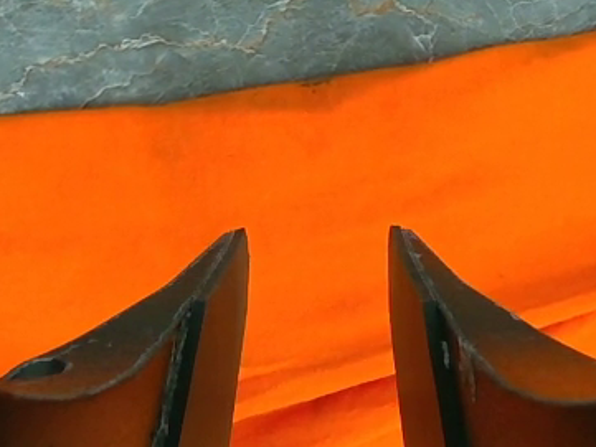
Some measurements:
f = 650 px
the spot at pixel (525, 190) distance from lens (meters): 0.246
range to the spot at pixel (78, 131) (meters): 0.206
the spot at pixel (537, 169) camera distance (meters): 0.245
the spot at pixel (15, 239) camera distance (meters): 0.209
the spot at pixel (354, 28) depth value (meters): 0.223
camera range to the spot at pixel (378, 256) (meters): 0.237
